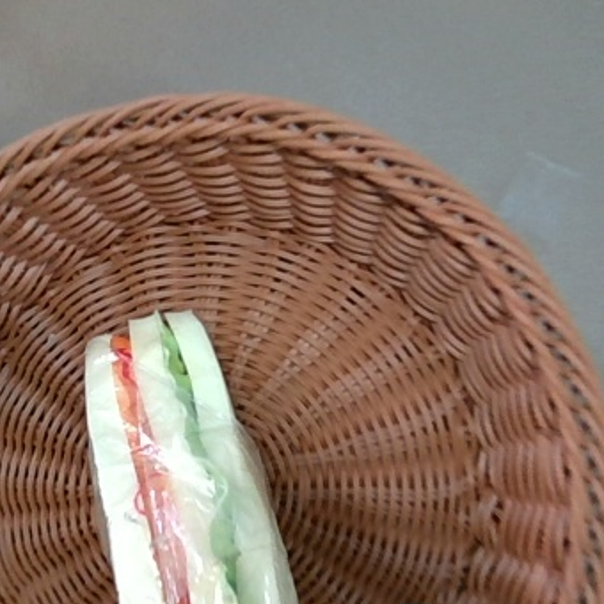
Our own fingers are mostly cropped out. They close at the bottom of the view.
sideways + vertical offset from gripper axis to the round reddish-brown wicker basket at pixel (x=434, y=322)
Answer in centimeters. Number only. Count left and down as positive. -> [-8.8, -5.1]
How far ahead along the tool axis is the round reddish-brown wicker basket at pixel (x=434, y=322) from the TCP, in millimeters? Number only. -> 116
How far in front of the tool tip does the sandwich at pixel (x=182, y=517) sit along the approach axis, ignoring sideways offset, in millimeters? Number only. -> 46
